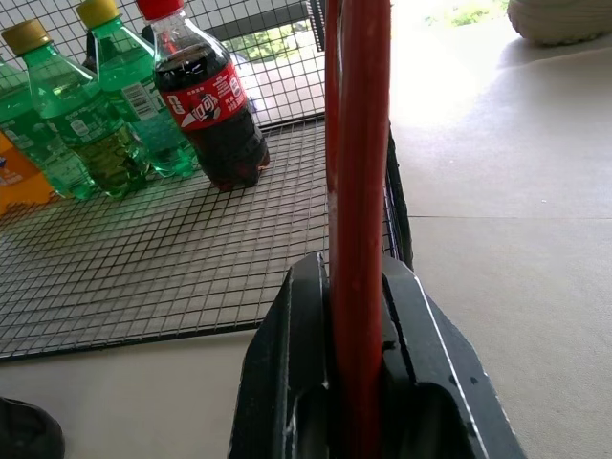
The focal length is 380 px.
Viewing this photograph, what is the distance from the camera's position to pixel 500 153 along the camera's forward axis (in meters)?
0.269

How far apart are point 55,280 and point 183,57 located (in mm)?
200

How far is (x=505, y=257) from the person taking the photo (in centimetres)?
20.1

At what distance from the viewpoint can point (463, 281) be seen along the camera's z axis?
7.75 inches

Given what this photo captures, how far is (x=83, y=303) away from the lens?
10.51 inches

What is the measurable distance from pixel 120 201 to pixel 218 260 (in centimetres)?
17.0

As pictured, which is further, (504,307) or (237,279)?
(237,279)

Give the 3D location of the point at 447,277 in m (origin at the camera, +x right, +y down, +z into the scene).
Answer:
(0.078, 0.026, 0.202)

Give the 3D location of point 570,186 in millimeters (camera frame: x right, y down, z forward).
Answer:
(162, -25, 225)

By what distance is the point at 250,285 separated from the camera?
0.235 meters

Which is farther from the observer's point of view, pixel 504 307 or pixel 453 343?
pixel 504 307

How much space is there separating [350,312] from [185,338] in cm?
18.4

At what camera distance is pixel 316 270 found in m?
0.081

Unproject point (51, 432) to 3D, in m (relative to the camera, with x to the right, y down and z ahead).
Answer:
(-0.121, 0.099, 0.180)

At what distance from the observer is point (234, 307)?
223mm

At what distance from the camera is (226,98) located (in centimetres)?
27.6

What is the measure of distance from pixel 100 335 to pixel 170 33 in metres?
0.209

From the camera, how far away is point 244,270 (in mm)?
248

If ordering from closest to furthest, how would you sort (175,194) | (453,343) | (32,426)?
1. (453,343)
2. (32,426)
3. (175,194)

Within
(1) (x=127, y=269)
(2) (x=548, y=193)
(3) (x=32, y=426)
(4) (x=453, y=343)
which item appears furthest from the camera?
(1) (x=127, y=269)

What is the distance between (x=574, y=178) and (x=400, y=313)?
0.225 m

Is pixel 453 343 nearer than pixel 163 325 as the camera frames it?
Yes

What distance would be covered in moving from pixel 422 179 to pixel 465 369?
0.741ft
